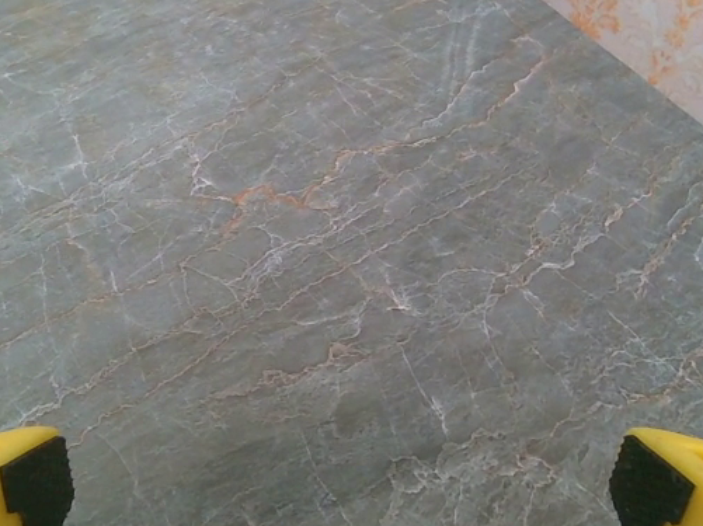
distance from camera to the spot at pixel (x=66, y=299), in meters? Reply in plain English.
In this image, the depth of the spot at pixel (x=66, y=299) is roughly 0.197 m.

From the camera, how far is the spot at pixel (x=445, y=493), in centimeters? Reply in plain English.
The z-distance from the camera to the spot at pixel (x=445, y=493) is 15.4 cm.

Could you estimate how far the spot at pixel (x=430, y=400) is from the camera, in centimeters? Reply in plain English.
From where the picture was taken, the spot at pixel (x=430, y=400) is about 17.1 cm away.

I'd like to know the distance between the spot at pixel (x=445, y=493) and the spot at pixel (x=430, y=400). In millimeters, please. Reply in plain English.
The distance separating the spot at pixel (x=445, y=493) and the spot at pixel (x=430, y=400) is roughly 27 mm.

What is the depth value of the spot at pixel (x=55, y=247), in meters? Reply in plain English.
Measured from the camera, the spot at pixel (x=55, y=247) is 0.212 m away.

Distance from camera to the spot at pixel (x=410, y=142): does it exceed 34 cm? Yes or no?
No.

